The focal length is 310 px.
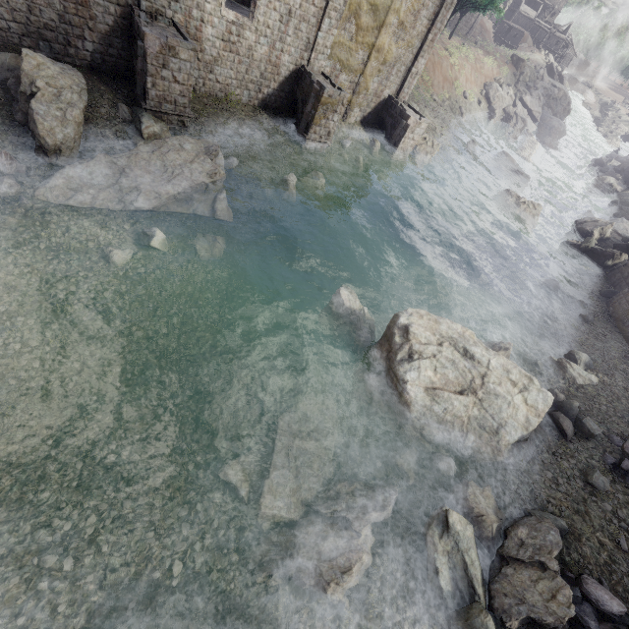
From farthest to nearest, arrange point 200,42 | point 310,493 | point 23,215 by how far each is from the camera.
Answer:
point 200,42 > point 23,215 > point 310,493

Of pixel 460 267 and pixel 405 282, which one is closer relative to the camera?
pixel 405 282

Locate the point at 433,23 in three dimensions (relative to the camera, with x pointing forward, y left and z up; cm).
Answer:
(2305, -875, 2135)

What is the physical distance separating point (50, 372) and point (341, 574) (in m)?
9.67

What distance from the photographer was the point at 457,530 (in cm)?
886

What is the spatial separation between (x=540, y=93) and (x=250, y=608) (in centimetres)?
7822

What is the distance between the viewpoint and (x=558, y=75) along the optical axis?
65.8 meters

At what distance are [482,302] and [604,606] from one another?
14.6 metres

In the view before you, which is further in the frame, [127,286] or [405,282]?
[405,282]

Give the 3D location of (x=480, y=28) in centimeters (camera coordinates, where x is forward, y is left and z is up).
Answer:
(6162, -3245, 5614)

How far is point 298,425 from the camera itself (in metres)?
10.8

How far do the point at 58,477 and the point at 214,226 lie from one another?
10987 millimetres

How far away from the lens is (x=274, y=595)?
7.79m

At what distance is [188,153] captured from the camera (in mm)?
15359

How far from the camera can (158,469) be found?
8.84m

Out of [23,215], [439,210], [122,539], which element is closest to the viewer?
[122,539]

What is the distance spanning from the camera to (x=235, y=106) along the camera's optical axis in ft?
65.4

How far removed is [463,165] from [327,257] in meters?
24.4

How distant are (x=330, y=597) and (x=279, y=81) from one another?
84.6ft

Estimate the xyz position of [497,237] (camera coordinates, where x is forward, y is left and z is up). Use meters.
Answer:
(26.31, -15.34, 6.45)

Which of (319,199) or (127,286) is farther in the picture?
(319,199)

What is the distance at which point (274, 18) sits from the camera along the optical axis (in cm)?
1775

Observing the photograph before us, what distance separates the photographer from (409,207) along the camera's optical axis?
24.2 meters
